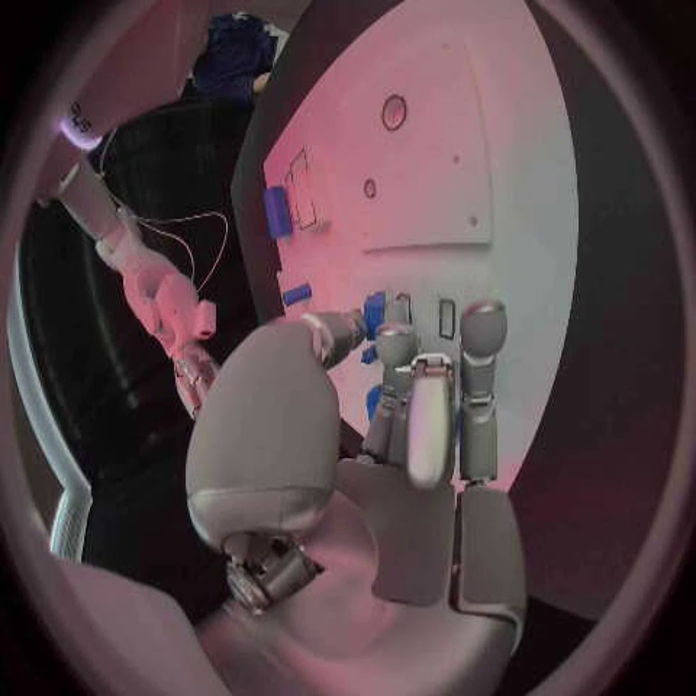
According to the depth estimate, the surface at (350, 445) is 39.3 cm from the camera.
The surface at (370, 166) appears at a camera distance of 12.8 cm.
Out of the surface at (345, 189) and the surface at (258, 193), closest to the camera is the surface at (345, 189).
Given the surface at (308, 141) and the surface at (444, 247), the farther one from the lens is the surface at (308, 141).
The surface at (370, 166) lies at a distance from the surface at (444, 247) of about 7.6 cm.
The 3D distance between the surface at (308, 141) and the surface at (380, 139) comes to 10.7 cm.
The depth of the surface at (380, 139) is 11.3 cm.
